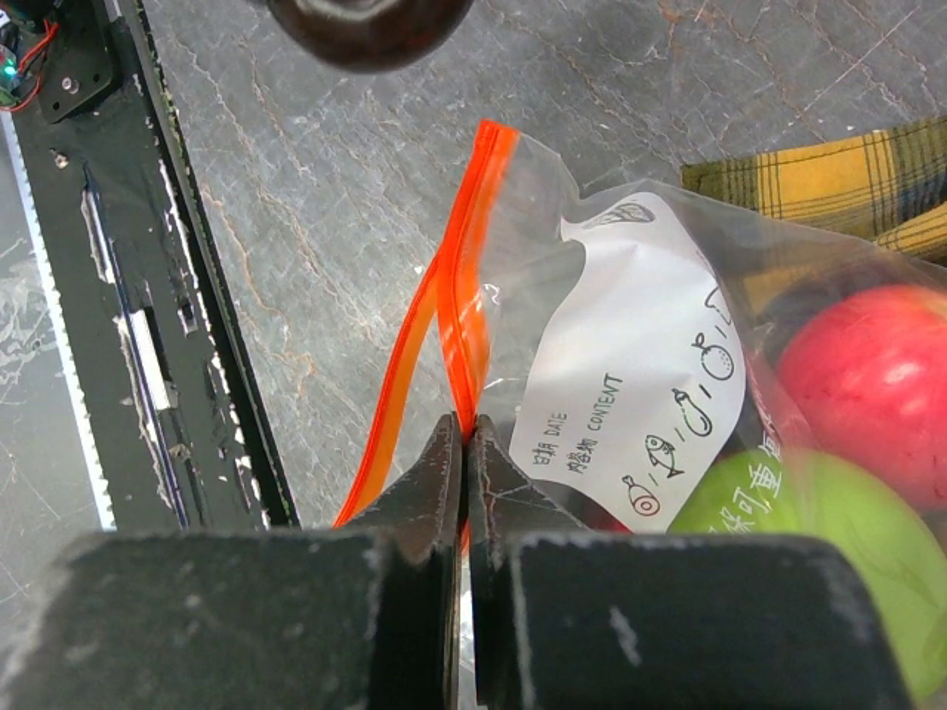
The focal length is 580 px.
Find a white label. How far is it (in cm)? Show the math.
Location: (637, 385)
Edge pixels: (542, 339), (744, 386)
Size in the image = √((744 − 542)² + (386 − 339)²) = 207 px
Real size ≈ 5.0 cm
Distance from the camera = focal length × real size / size in the image = 580 × 5.0 / 207 = 14.0 cm
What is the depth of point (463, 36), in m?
0.324
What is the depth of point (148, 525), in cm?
37.1
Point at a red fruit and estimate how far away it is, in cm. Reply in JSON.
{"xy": [863, 370], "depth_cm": 18.9}
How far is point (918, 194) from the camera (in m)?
0.232
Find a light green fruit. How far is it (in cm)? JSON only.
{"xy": [833, 502], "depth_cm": 16.6}
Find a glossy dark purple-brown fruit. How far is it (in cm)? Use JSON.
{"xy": [360, 36], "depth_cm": 15.2}
